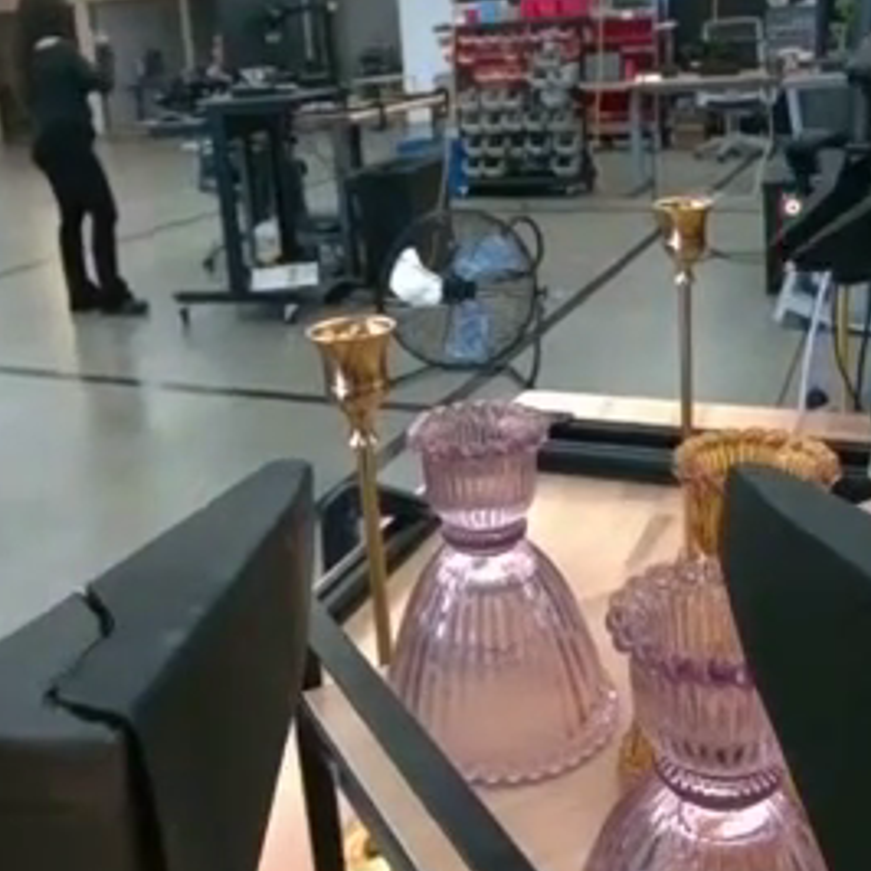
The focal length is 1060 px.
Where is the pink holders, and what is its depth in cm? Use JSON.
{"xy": [499, 591], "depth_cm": 30.3}
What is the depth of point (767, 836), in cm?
18.9
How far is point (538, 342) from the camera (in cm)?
322.5
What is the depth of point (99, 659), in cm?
6.5
